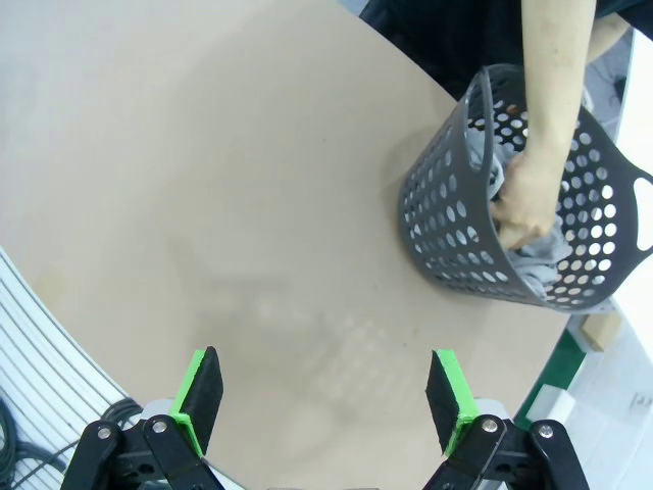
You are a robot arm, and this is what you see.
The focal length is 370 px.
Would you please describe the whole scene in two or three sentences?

A person is reaching into a dark grey basket with round holes, which holds some grey fabric, at the right of a plain beige surface. Two black gripper jaws with bright green parts are visible at the bottom of the picture. A ridged white surface and some dark cables can be seen at the lower left.

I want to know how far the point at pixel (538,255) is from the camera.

about 40.8 centimetres

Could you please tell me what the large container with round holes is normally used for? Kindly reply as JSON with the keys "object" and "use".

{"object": "laundry basket", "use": "holding and carrying clothes or other laundry"}

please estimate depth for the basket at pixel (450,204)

about 30.9 centimetres

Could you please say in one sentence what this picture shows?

The picture shows a person's hand reaching into a grey perforated basket containing grey fabric on a beige surface, with black and green gripper jaws in the foreground.

